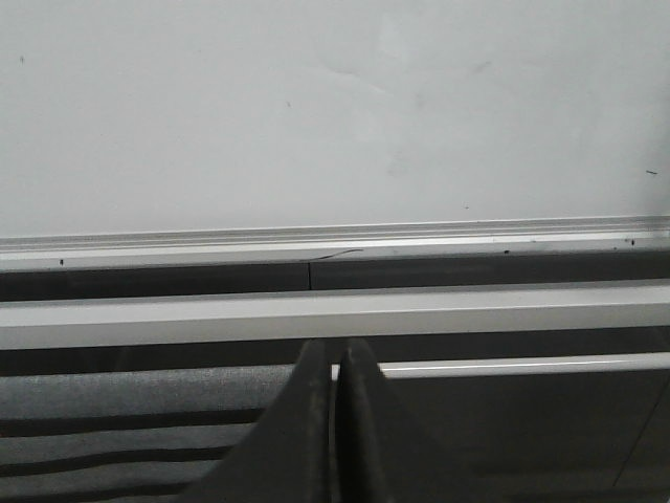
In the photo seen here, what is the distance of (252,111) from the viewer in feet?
0.69

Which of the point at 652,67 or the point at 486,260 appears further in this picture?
the point at 486,260

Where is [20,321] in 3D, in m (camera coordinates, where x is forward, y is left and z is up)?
(0.266, 0.161, -0.046)

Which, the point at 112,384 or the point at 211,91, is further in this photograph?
the point at 112,384

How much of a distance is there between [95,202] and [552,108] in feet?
0.66

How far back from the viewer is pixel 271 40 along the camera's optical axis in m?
0.20

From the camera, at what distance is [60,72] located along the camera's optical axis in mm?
202

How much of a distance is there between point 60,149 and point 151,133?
4.0 centimetres

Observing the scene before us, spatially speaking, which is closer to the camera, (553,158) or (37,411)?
(553,158)

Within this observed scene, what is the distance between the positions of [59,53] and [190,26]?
0.05 metres

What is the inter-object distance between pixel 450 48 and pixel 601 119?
0.07 m

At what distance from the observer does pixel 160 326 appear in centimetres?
27.4

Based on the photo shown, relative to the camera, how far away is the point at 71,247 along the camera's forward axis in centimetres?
24.9

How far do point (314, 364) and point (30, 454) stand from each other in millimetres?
321

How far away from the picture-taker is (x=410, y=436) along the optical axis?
76 millimetres

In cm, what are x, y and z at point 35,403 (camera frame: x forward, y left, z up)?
(30.7, 17.7, -10.2)

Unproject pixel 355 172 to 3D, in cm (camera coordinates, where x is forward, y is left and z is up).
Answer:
(22.9, -0.9, 2.6)

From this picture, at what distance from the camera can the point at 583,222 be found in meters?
0.25

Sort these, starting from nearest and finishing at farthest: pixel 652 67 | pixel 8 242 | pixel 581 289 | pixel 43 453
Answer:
pixel 652 67 → pixel 8 242 → pixel 581 289 → pixel 43 453

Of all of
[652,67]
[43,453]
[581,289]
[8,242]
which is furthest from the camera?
[43,453]

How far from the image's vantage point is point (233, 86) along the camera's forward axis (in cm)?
20.6

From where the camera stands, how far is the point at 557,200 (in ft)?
0.79

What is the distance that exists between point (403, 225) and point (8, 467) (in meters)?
0.30
